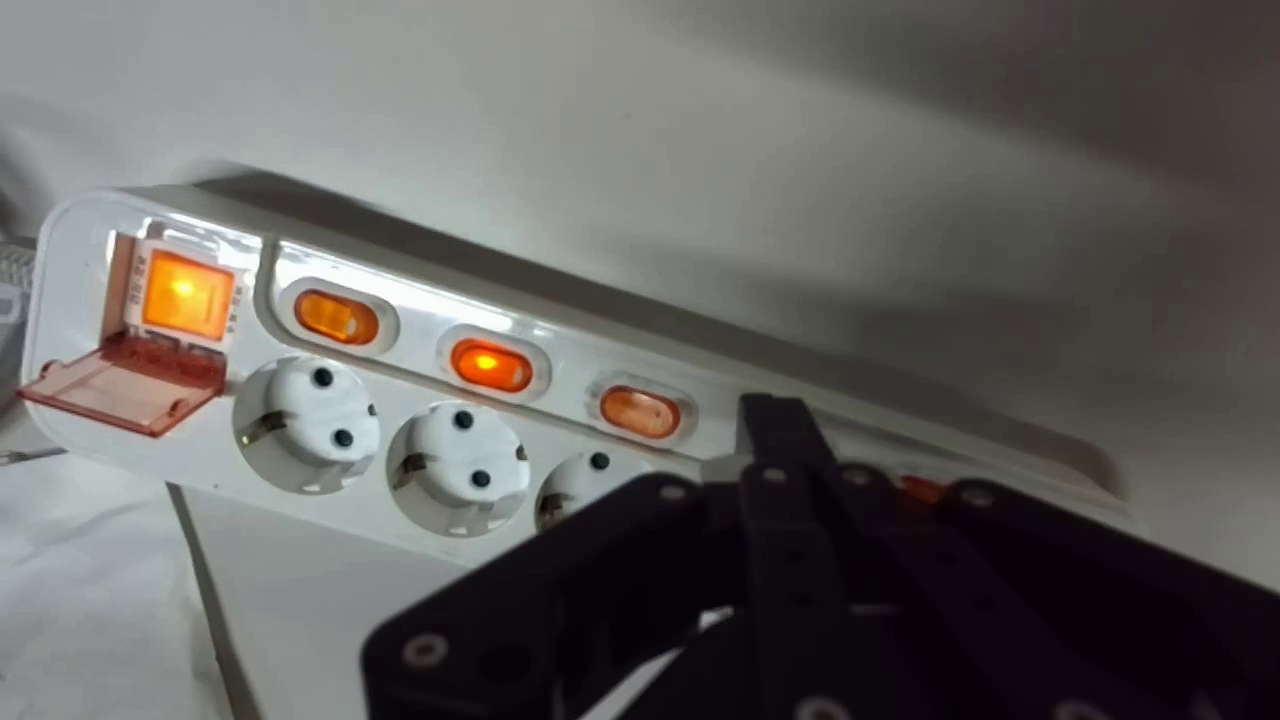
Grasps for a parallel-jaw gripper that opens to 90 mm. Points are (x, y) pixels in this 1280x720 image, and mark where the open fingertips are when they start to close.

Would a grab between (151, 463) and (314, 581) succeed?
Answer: No

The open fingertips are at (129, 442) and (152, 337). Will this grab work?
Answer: Yes

